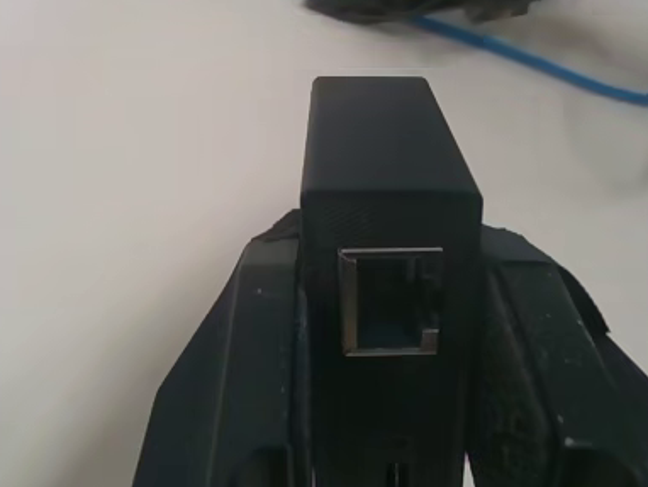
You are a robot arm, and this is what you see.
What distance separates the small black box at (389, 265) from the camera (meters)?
Around 0.073 m.
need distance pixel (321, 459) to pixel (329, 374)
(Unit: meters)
Roughly 0.011 m in a straight line.
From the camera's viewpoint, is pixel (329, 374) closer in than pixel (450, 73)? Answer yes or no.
Yes
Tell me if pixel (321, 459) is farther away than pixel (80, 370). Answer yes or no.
No
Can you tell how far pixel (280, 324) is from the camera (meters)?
Pixel (280, 324) sits about 0.070 m away.
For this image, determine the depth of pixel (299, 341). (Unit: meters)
The depth is 0.070 m.
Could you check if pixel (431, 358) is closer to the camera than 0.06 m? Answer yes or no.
No
